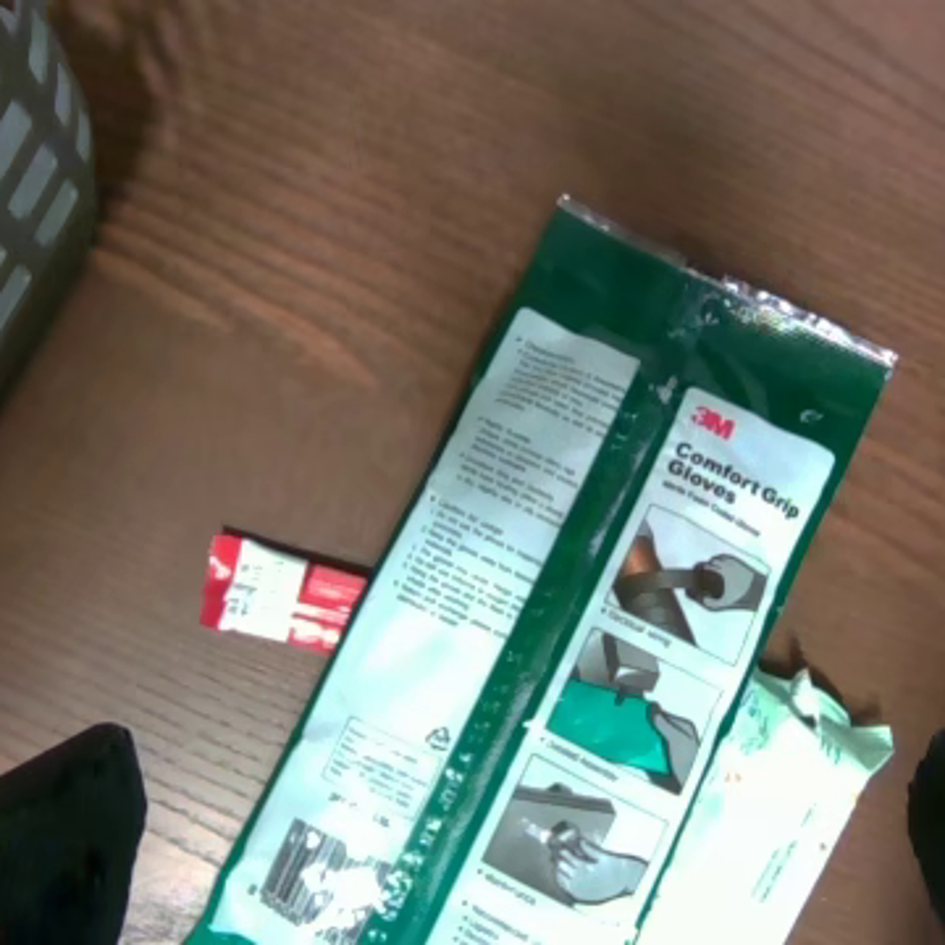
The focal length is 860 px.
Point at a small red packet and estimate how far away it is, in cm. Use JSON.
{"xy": [284, 594], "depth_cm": 30.4}
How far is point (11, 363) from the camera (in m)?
0.291
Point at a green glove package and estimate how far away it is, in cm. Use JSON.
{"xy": [471, 817], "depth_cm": 28.3}
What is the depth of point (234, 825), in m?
0.298
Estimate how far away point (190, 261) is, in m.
0.319
